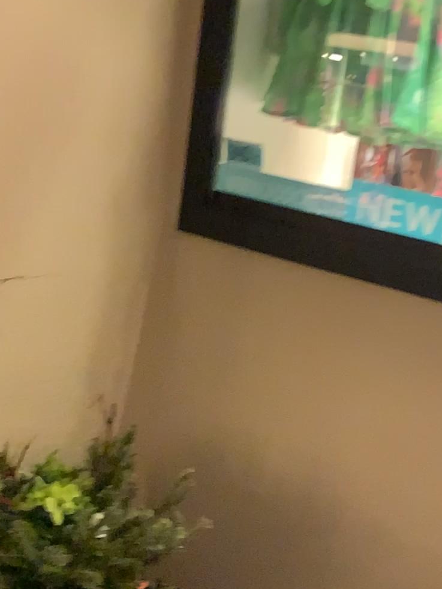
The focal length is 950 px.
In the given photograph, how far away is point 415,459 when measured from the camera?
1.91m

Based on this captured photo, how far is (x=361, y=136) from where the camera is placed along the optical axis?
6.67 feet

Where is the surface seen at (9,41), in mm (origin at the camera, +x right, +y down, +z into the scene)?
(-391, -471, 1832)

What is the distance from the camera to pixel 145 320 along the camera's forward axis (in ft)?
7.46

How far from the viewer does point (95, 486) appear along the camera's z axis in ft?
6.23

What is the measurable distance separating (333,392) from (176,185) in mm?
605

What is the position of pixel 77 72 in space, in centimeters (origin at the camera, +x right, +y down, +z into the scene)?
(-28, -44, 195)

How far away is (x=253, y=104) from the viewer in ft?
7.27

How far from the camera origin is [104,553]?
1717 millimetres

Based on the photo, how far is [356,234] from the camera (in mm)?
1946

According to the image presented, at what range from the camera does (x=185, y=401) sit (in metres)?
2.29

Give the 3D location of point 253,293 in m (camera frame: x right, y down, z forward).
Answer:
(0.07, 0.00, 2.13)

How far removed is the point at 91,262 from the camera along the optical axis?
2100mm
